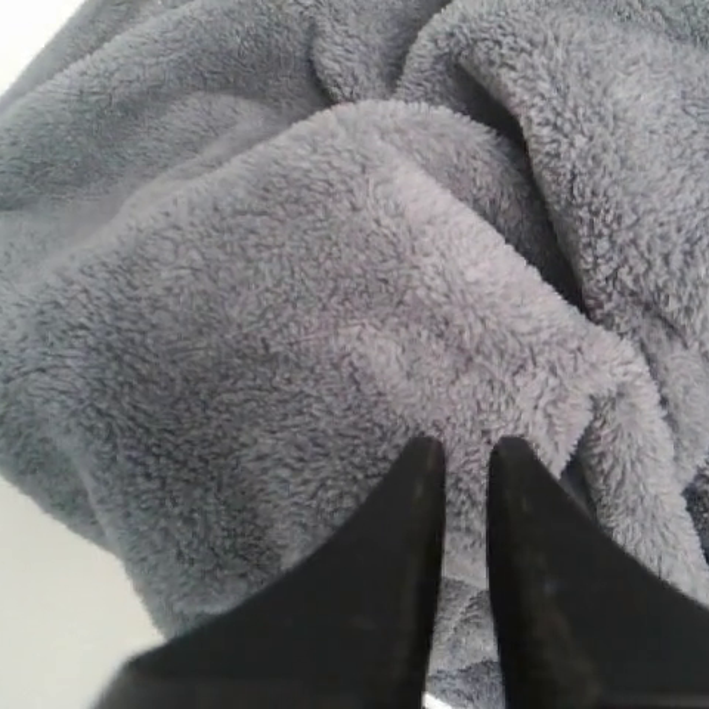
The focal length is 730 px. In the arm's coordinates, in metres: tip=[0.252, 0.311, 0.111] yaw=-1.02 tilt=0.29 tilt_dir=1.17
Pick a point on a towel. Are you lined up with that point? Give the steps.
Towel: pixel (302, 235)
Where the gripper would land: (488, 467)
Error right in the image ≈ -0.044 m
Error up in the image ≈ 0.047 m
Image right, in the arm's axes = (cos(yaw), sin(yaw)) = (cos(-1.02), sin(-1.02)) = (0.523, -0.852)
Image up, in the arm's axes = (-sin(yaw), cos(yaw)) = (0.852, 0.523)
Move = error right × image right + error up × image up = -0.044 × (0.523, -0.852) + 0.047 × (0.852, 0.523) = (0.017, 0.062) m
Target = tip + move = (0.252, 0.311) + (0.017, 0.062) = (0.269, 0.373) m
Distance to move = √(0.017² + 0.062²) = 0.064 m
Lined up (within 0.02 m)? 0.064 ≥ 0.02, so no
